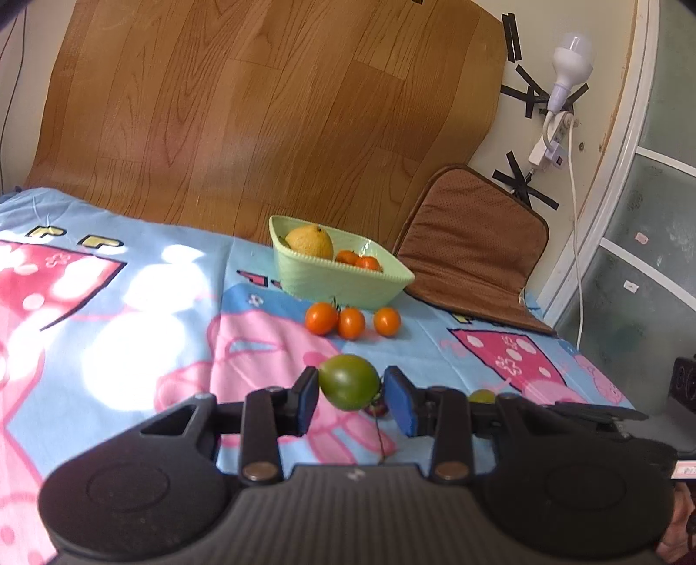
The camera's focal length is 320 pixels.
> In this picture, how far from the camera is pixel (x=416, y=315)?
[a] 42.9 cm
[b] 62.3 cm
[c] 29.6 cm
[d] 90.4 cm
[a] 42.9 cm
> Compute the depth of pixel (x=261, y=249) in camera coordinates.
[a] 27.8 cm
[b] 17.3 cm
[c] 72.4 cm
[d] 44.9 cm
[d] 44.9 cm
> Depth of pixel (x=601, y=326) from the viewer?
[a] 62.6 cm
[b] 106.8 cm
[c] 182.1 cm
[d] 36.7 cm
[a] 62.6 cm
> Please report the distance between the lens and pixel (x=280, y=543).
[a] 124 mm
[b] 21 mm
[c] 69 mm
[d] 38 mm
[d] 38 mm
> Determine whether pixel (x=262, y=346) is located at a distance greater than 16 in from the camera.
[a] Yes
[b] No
[b] No
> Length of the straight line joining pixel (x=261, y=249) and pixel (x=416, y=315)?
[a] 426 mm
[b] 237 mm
[b] 237 mm
